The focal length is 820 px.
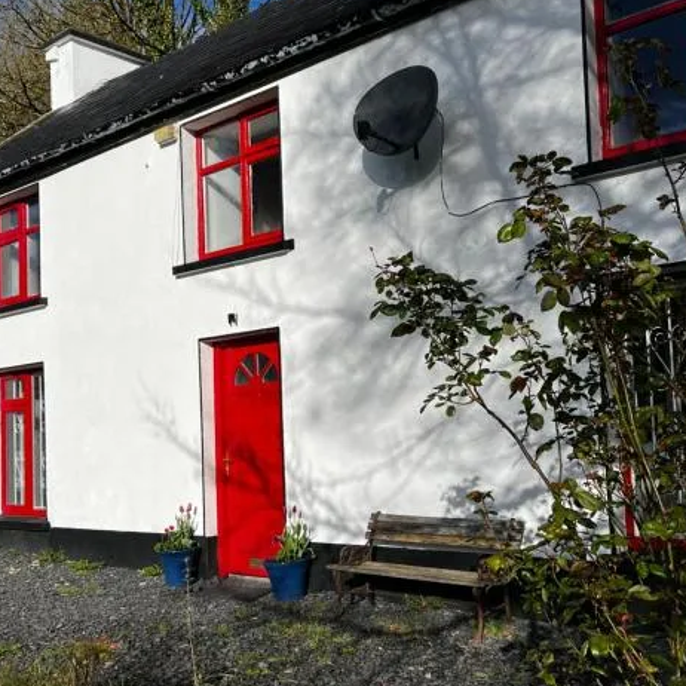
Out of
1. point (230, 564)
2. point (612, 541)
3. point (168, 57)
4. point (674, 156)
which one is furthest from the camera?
point (168, 57)

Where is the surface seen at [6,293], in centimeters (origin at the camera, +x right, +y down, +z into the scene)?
(-482, -71, 1159)

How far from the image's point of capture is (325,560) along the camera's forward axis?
23.8 ft

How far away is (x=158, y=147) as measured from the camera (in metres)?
9.20

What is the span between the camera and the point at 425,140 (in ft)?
22.8

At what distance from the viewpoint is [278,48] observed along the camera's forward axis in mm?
7957

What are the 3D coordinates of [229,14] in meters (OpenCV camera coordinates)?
(-2.68, -7.71, 19.49)

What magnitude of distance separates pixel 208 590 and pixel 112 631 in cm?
149

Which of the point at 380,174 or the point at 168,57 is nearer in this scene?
the point at 380,174

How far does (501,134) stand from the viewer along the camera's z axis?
653cm

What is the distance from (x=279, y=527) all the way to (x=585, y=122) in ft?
15.0

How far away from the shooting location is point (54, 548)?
995cm

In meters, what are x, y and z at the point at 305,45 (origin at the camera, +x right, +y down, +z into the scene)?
(-0.35, -2.75, 7.70)

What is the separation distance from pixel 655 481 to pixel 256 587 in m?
5.87

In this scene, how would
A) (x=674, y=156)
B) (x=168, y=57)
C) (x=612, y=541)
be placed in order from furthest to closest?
(x=168, y=57) > (x=674, y=156) > (x=612, y=541)

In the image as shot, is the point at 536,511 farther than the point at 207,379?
No

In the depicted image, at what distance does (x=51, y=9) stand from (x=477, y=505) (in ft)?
60.8

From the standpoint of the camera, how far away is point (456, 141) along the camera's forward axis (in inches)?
267

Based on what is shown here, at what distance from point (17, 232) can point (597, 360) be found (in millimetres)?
10256

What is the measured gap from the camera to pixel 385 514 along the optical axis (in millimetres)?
6945

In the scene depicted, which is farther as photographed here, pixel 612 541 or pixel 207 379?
pixel 207 379

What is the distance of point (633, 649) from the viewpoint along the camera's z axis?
2284 millimetres

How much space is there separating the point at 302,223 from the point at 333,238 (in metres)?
0.43
